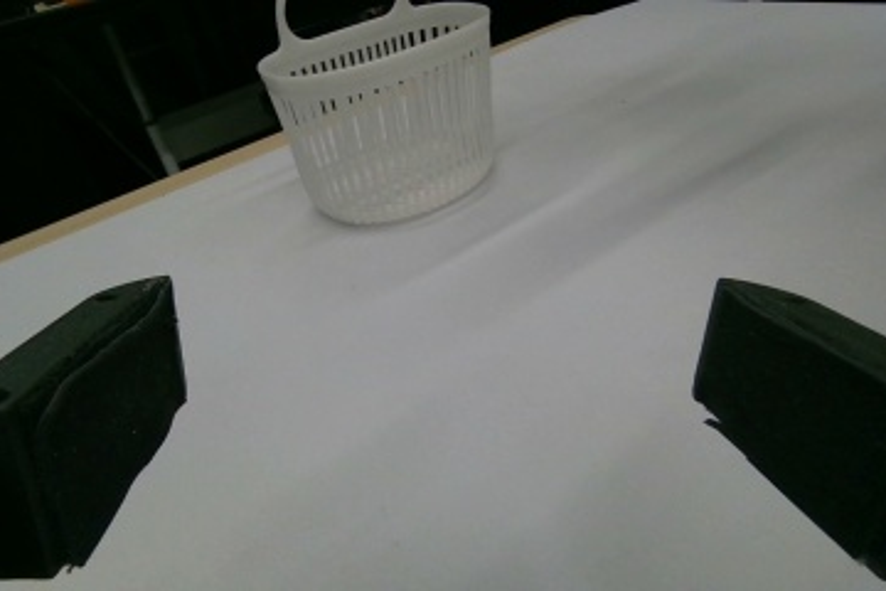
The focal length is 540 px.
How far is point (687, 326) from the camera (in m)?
0.22
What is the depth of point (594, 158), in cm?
34.9
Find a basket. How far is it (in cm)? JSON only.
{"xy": [380, 84], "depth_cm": 27.5}
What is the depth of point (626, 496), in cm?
16.8
